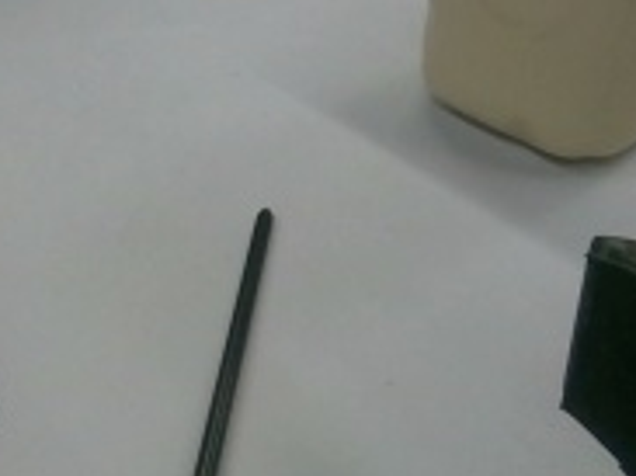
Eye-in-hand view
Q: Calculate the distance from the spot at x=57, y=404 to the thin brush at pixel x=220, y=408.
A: 1.9 in
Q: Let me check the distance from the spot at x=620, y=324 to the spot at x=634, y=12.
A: 6.1 in
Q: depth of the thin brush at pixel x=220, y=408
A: 7.7 in
